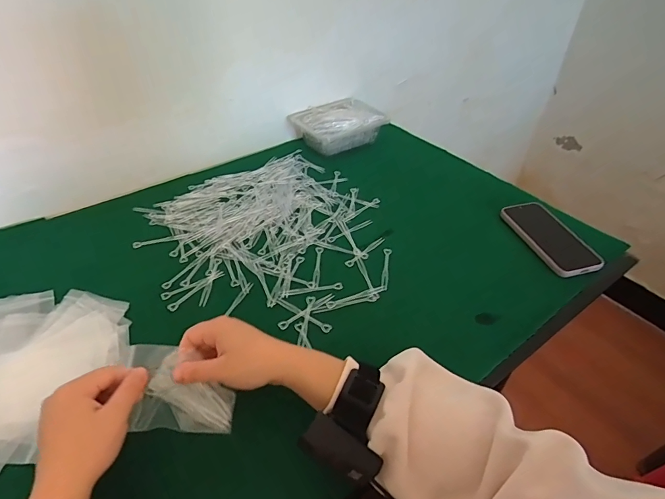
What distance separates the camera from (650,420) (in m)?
1.166

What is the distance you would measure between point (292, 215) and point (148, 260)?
22.6cm

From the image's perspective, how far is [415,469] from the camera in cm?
34.7

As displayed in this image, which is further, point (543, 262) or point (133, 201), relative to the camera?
point (133, 201)

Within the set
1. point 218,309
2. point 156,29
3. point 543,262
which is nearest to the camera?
point 218,309

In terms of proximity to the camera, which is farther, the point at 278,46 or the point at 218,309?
the point at 278,46

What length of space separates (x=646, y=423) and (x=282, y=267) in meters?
1.241

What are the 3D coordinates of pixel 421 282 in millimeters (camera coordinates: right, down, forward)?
(123, 46, 556)

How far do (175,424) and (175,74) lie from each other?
0.689m

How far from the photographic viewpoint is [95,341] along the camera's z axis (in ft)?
1.517

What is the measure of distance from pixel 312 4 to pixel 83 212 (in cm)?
58.6

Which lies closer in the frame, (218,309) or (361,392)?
(361,392)

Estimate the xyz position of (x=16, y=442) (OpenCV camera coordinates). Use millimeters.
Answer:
(-305, 187, 391)

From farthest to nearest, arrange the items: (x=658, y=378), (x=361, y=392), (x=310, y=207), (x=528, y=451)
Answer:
(x=658, y=378), (x=310, y=207), (x=361, y=392), (x=528, y=451)

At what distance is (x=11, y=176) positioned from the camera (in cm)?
75.5

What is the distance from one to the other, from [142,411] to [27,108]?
2.198ft

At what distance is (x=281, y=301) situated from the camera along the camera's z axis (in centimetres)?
53.1

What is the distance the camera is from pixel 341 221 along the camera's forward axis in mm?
656

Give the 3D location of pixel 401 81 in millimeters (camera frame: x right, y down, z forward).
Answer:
(176, -423, 1021)

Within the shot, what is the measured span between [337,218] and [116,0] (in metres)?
0.578

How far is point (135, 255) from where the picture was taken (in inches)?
22.99

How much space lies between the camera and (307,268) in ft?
1.895

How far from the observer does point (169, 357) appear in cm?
40.3
